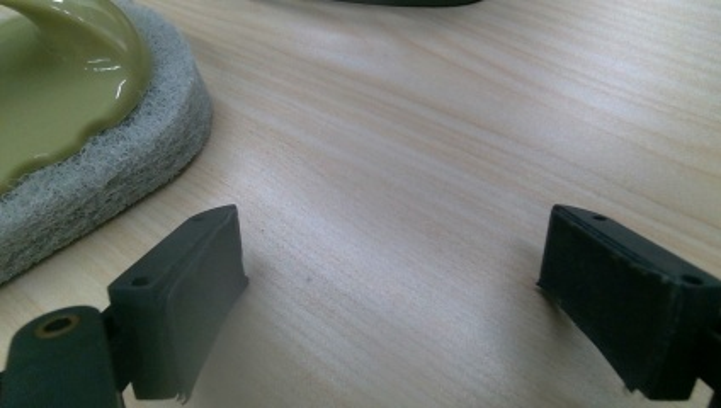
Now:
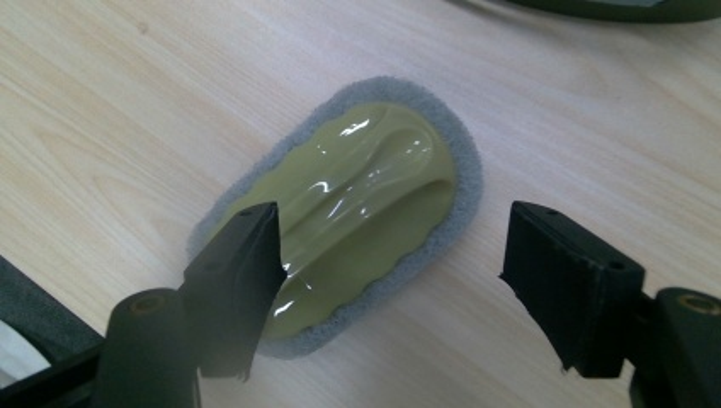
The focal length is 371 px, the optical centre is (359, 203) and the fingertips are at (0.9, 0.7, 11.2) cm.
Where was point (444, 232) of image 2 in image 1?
[120, 140]
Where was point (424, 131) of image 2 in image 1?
out of view
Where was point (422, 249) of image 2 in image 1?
[73, 160]
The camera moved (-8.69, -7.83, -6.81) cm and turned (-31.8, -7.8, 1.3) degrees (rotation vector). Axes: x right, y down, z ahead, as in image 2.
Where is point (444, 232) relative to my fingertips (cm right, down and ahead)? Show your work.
Same point in image 1: (120, 140)
Lens distortion: small
With the camera's turn undone = (120, 140) rotated by (31.8, 7.8, -1.3) degrees = (127, -98)
Shift in y = -98 - 232 = -330 px
Pixels from centre = -98 - 203 = -301 px
Depth = (focal length * move down - pixels from centre * move ahead) / shift = (371 * (-7.83) - (-301) * (-6.81)) / (-330) = (-2904.93 - 2049.81) / (-330) = -4954.74 / (-330) = 15.0 cm
Right of the camera = (x - centre x) * depth / focal length = (444 - 359) * 15.0 / 371 = 3.4 cm
Down from the camera = (y - centre y) * depth / focal length = (232 - 203) * 15.0 / 371 = 1.2 cm
From the fingertips = (right, down, depth) - fingertips = (3.4, 1.2, 15.0) - (0.9, 0.7, 11.2) = (2.5, 0.5, 3.8) cm
Would closing now pinch that exact spot? no
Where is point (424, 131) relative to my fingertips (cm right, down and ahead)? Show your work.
Same point in image 1: out of view, so can't triangulate
Estimated depth: about 13.3 cm
Right of the camera = (x - centre x) * depth / focal length = (424 - 359) * 13.3 / 371 = 2.3 cm
Down from the camera = (y - centre y) * depth / focal length = (131 - 203) * 13.3 / 371 = -2.6 cm
From the fingertips = (right, down, depth) - fingertips = (2.3, -2.6, 13.3) - (0.9, 0.7, 11.2) = (1.4, -3.3, 2.1) cm
Would closing now pinch that exact spot? no
